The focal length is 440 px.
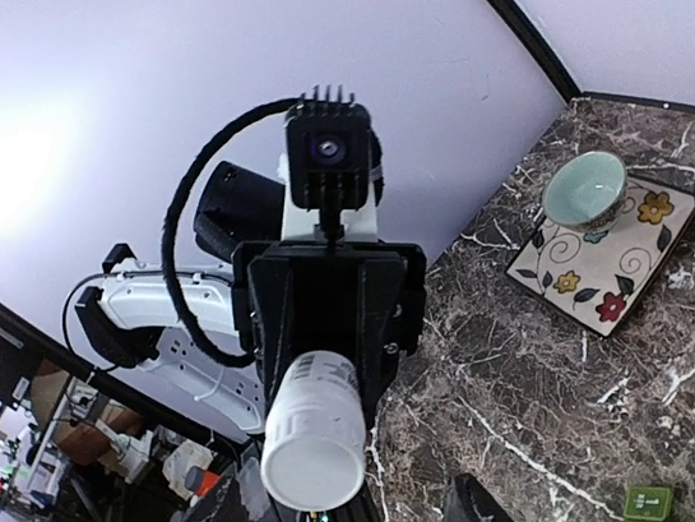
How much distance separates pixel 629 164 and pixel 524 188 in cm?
19.1

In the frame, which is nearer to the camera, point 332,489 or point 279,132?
point 332,489

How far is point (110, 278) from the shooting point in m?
0.41

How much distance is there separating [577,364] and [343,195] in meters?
0.38

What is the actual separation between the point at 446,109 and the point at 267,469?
721 mm

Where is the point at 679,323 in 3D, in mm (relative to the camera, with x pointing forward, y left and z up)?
(352, -337, -60)

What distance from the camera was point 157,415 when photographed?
0.78m

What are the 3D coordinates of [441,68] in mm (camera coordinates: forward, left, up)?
(698, -163, 334)

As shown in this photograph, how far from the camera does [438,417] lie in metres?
0.54

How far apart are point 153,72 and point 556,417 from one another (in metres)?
0.72

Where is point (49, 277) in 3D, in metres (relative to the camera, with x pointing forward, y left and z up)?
(0.655, 0.532, -0.026)

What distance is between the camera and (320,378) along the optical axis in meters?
0.14

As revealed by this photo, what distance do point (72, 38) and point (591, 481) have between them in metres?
0.90

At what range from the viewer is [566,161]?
63.3 cm

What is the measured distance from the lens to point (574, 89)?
0.72 m

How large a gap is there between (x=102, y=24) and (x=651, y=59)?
0.84 meters

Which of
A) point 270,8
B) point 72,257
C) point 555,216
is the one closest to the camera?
point 555,216

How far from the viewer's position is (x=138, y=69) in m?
0.59

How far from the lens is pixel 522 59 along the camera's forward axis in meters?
0.72

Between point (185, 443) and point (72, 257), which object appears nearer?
point (72, 257)

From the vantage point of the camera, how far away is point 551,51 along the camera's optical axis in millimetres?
693

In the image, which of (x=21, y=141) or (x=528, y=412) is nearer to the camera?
(x=528, y=412)

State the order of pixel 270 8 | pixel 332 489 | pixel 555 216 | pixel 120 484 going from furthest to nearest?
pixel 120 484
pixel 270 8
pixel 555 216
pixel 332 489
